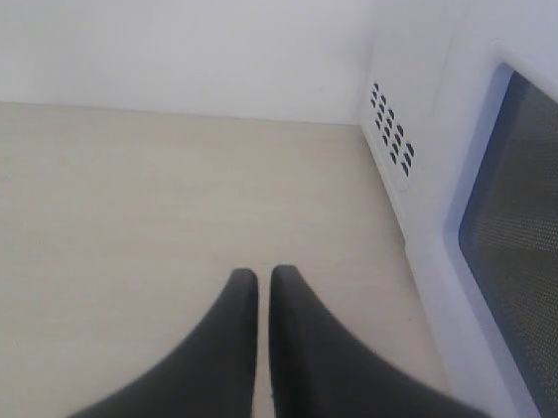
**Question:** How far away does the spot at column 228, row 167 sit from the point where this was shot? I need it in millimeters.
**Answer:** 395 millimeters, roughly.

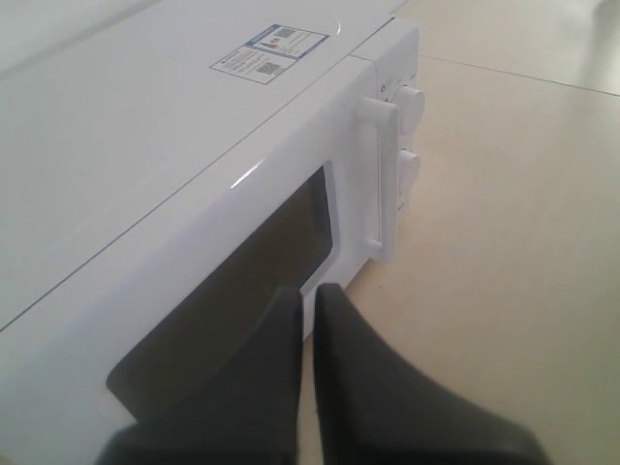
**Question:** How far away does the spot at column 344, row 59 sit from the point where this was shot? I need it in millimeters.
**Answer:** 397 millimeters, roughly.

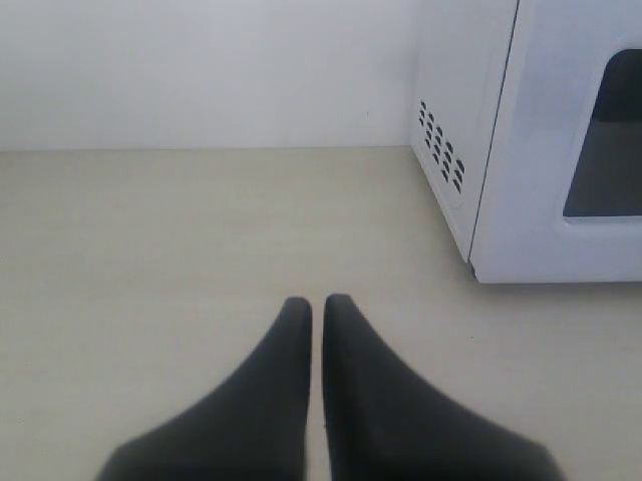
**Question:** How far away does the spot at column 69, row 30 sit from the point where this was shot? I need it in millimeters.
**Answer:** 420 millimeters, roughly.

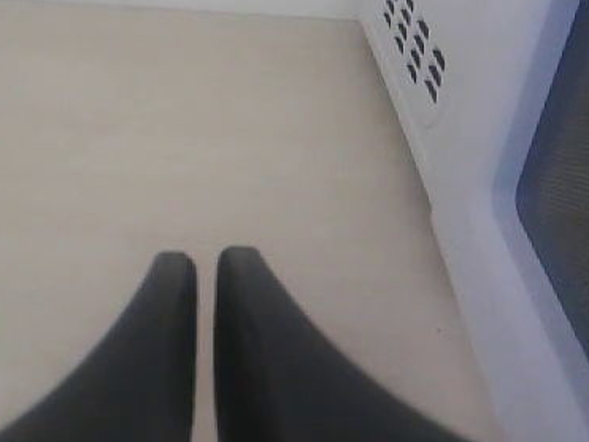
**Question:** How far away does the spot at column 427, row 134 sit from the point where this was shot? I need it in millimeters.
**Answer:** 332 millimeters, roughly.

